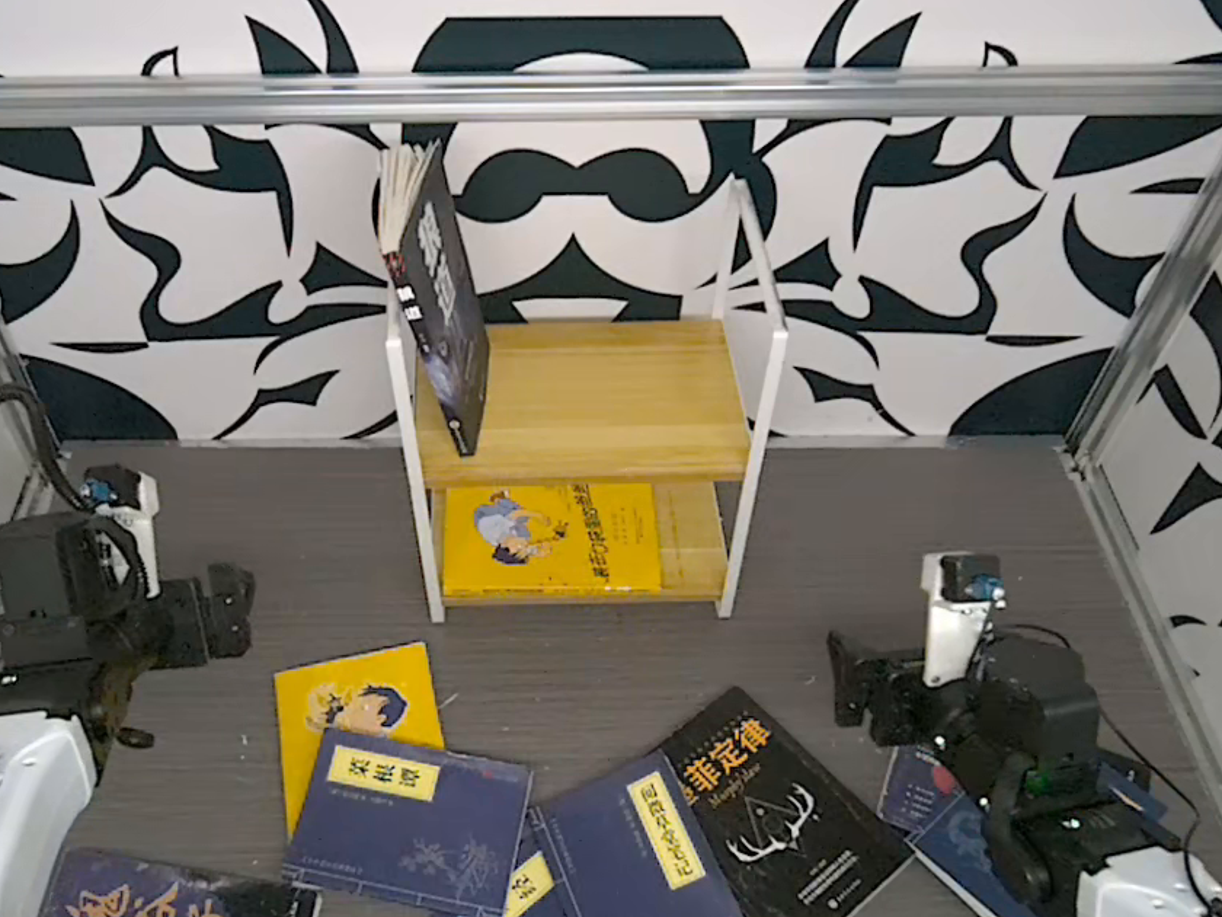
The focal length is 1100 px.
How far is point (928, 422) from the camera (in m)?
1.296
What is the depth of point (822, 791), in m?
0.957
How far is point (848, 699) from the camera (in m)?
0.792
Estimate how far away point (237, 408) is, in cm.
125.1
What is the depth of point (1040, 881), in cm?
63.0
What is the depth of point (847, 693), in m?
0.792
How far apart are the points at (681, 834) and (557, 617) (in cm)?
26.4
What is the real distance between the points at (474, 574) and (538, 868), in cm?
29.1
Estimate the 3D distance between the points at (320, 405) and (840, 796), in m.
0.695
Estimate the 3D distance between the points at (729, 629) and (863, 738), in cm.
16.5
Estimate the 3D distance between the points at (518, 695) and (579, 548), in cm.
16.4
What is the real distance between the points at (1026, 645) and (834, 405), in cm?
62.1
